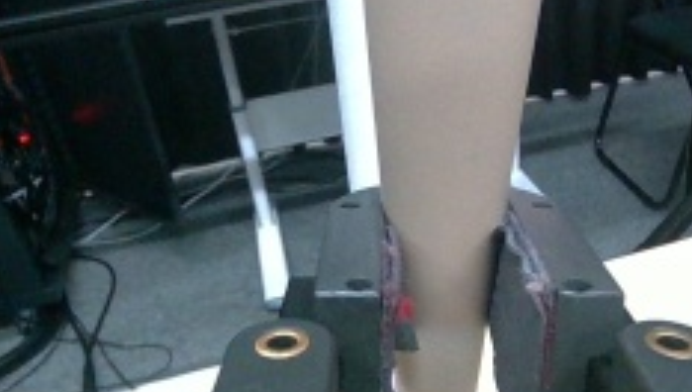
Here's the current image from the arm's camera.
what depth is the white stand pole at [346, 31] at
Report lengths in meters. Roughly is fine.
0.2 metres.
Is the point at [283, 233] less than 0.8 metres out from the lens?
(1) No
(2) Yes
(1)
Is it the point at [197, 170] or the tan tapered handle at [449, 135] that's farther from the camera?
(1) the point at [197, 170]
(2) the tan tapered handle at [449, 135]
(1)
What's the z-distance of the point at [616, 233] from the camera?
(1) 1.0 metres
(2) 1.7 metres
(2)
